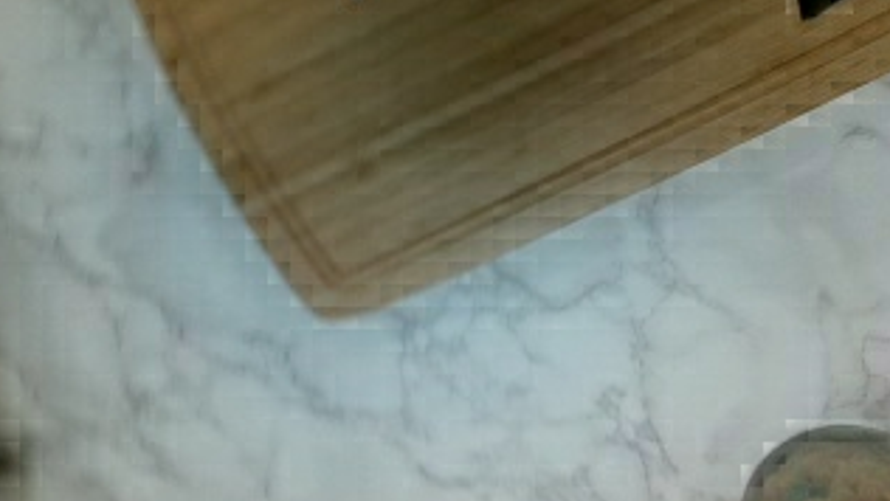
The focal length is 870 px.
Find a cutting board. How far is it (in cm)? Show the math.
Location: (573, 43)
Endpoints: (170, 74), (882, 74)
Apparent size = 882 - 170 = 712 px
Physical size ~ 33.3 cm
Distance from the camera = focal length * physical size / apparent size = 870 * 33.3 / 712 = 40.7 cm
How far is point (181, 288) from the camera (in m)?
0.45
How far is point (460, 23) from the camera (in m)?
0.41
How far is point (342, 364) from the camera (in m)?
0.43
